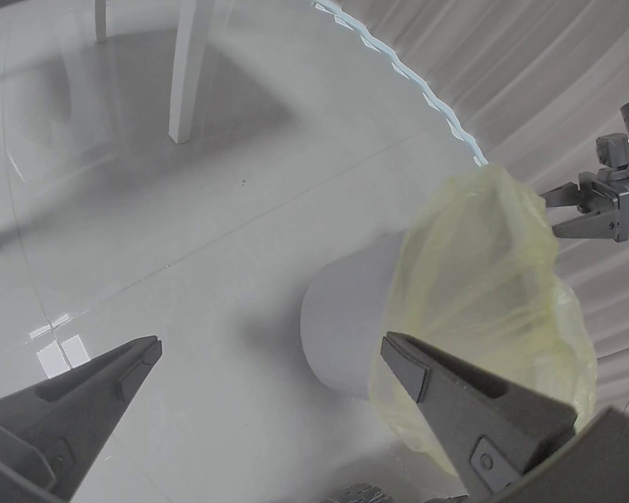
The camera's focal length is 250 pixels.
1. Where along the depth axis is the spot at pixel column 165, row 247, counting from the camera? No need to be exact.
0.27m
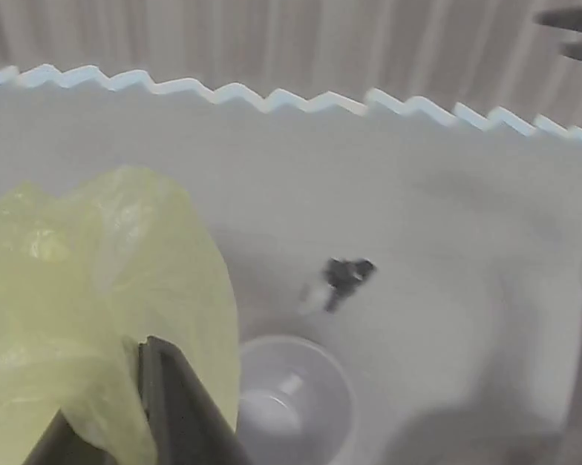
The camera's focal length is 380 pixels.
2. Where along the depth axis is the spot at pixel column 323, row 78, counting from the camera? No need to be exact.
1.46m
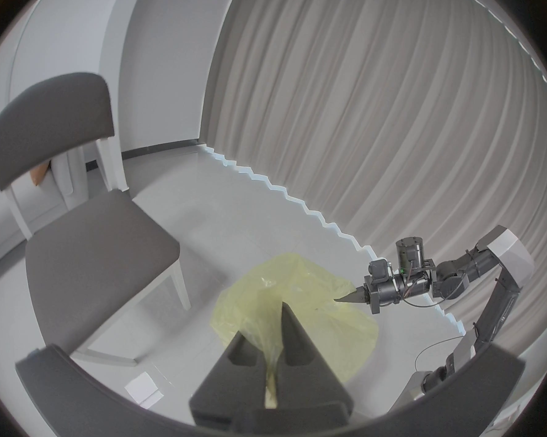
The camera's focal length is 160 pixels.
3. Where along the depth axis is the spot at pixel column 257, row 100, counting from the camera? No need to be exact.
1.25m
